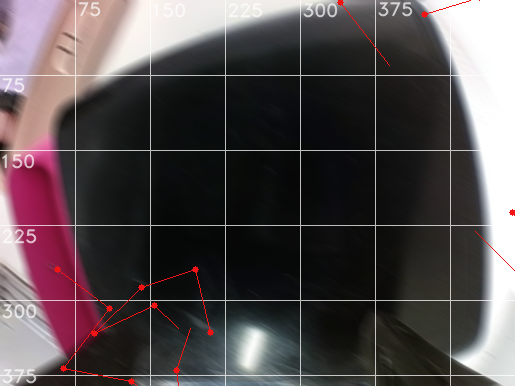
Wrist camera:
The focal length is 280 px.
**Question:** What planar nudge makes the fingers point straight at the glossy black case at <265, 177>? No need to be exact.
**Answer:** Right by 5 mm and up by 48 mm.

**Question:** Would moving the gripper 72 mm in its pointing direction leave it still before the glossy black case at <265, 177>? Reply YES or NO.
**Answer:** NO.

